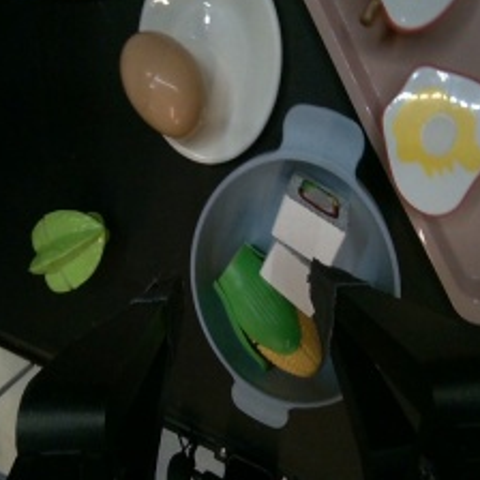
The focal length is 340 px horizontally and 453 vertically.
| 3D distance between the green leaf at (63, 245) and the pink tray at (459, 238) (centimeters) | 30.4 |
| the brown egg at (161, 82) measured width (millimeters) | 47 |
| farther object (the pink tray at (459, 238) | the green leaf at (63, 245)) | green leaf |
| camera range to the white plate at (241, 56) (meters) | 0.227 |
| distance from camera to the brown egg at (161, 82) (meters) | 0.212 |
